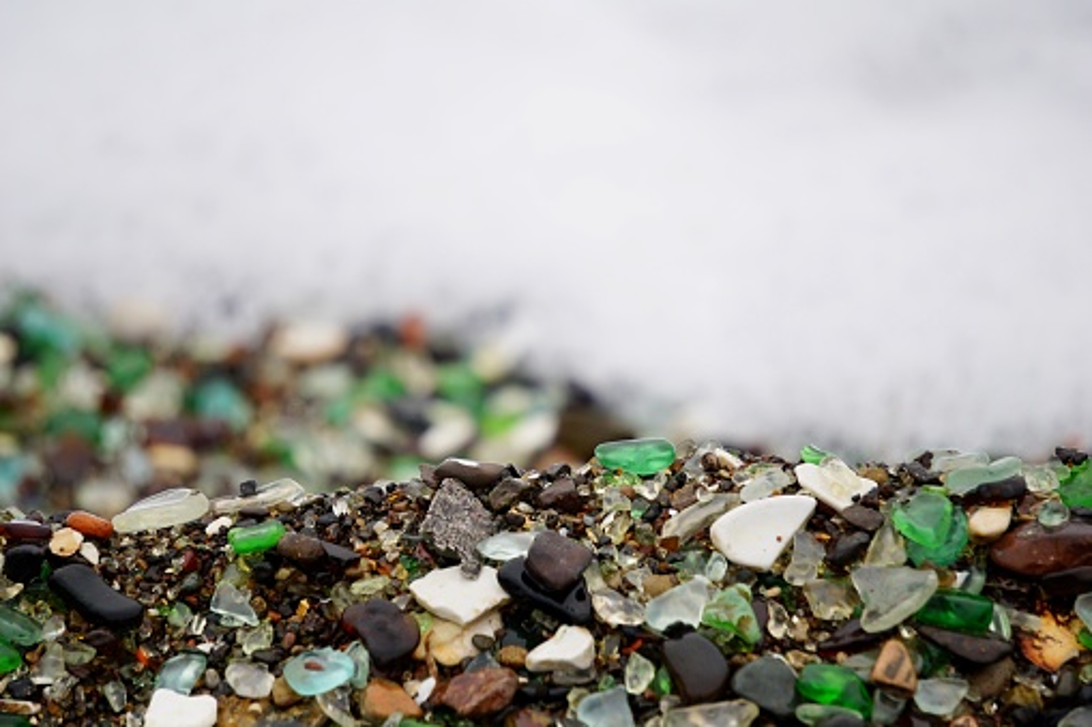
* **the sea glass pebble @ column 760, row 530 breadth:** 12mm.
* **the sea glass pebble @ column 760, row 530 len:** 20mm.
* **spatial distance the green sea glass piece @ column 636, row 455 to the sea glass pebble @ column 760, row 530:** 37mm.
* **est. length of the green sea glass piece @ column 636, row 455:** 16mm.
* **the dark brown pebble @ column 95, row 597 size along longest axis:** 18mm.
